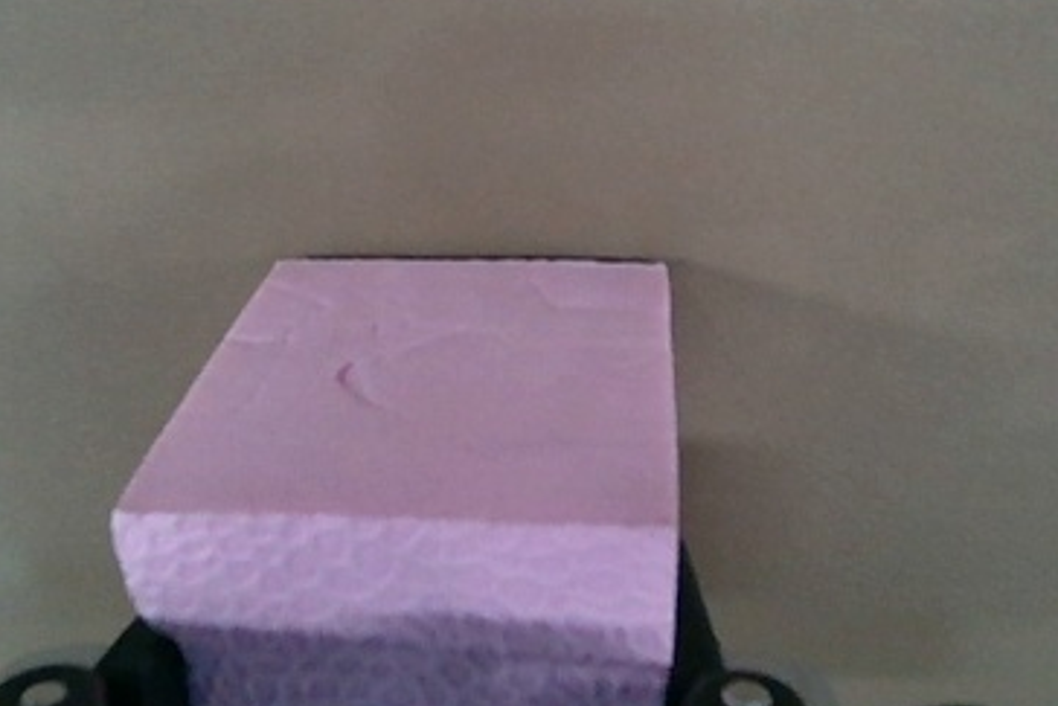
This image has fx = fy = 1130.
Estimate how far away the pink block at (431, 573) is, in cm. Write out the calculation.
True size ≈ 5.9 cm
Edges: (126, 573), (675, 573)
Apparent size = 675 - 126 = 549 px
Depth = focal length * true size / apparent size = 1130 * 5.9 / 549 = 12.1 cm
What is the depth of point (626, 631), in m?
0.118
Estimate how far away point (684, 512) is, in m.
0.188
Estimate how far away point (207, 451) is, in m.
0.127
